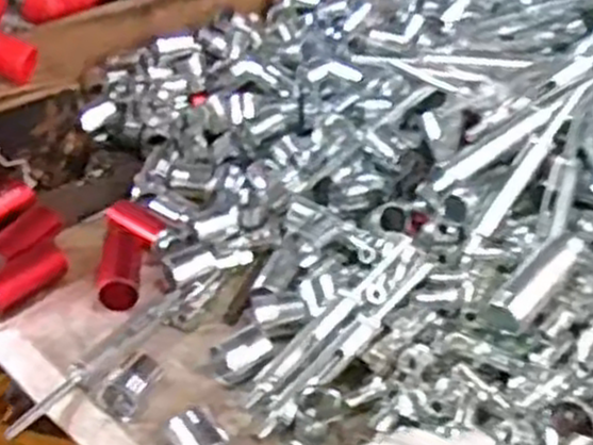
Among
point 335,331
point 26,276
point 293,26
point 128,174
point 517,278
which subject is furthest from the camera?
point 293,26

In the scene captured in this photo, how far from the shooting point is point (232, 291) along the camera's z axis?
0.611 meters

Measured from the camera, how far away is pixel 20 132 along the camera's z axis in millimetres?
679

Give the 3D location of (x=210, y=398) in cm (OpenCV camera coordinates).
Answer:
(-5.5, 11.2, 53.4)

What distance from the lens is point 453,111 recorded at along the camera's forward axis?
61.1 cm

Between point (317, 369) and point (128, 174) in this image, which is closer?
point (317, 369)

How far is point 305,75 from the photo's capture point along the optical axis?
75.9cm

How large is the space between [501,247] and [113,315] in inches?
10.77

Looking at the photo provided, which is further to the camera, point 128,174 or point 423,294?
point 128,174

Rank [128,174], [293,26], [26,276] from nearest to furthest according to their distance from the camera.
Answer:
[26,276]
[128,174]
[293,26]

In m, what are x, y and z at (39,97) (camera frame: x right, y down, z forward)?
(-0.206, -0.100, 0.675)

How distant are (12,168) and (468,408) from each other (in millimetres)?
426

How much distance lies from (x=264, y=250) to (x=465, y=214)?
15.8cm

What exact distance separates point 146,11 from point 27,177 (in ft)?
0.731

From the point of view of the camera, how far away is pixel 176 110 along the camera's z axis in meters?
0.777

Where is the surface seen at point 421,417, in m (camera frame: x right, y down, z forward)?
(0.073, 0.114, 0.490)

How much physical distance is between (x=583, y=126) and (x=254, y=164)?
0.274 metres

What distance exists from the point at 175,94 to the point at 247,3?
0.163 meters

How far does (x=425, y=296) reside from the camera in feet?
1.812

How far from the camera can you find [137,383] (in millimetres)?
509

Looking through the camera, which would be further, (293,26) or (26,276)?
(293,26)

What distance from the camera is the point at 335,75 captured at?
74.1cm

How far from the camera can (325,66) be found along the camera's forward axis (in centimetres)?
74.1
